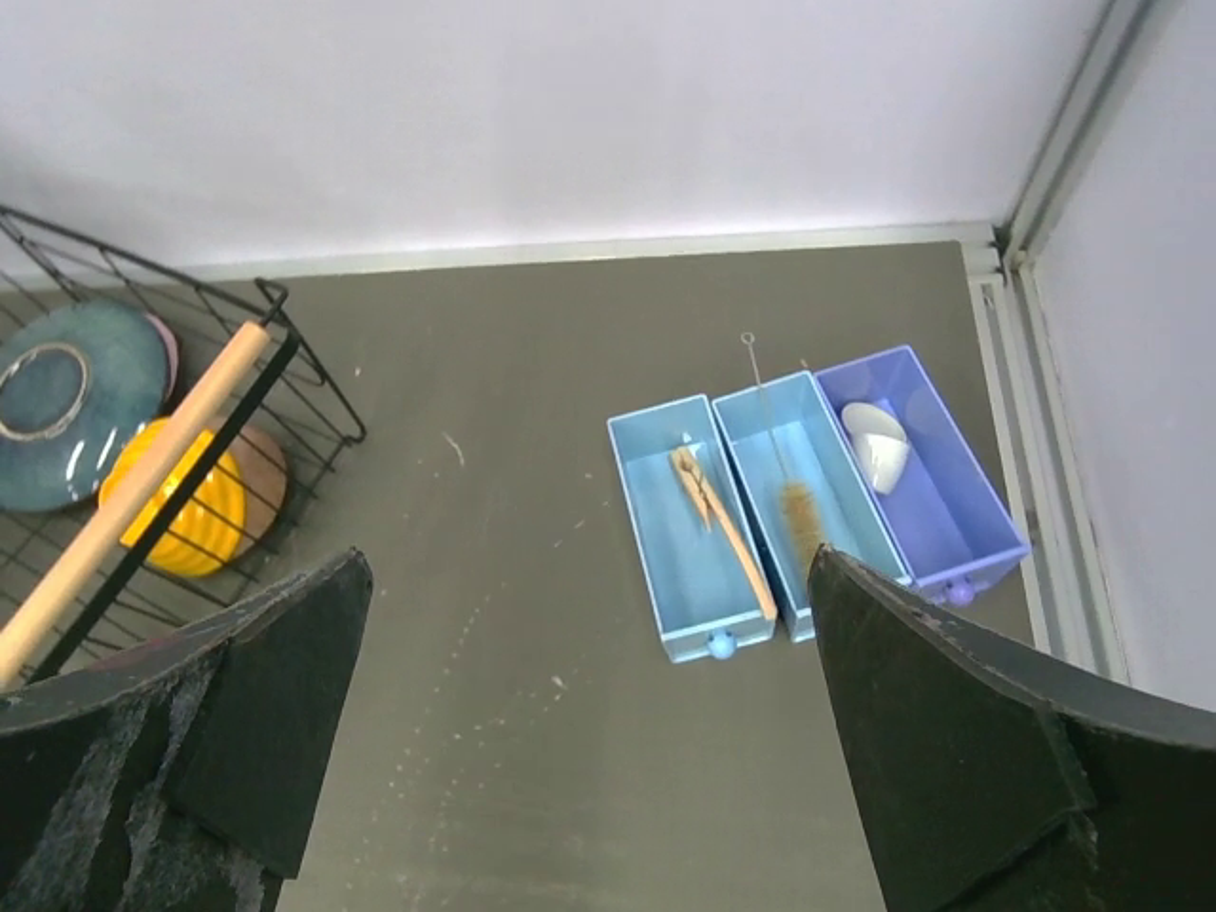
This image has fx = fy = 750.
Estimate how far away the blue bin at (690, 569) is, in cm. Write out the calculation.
Physical span ~ 18.3 cm
Edges: (661, 404), (723, 655)
Span in pixels = sqrt((723 - 661)**2 + (655 - 404)**2) = 259 px
Depth = focal length * physical span / span in pixels = 750 * 18.3 / 259 = 53.0 cm
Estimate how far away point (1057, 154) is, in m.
0.587
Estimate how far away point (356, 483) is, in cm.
63.7
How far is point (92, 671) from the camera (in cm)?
8.6
